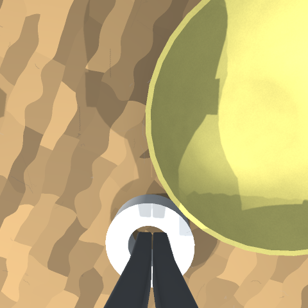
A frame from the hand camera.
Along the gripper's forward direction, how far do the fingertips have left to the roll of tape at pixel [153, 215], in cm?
Estimated 2.0cm.
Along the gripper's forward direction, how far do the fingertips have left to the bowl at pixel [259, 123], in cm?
Estimated 3.1cm.
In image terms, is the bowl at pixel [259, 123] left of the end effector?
No.
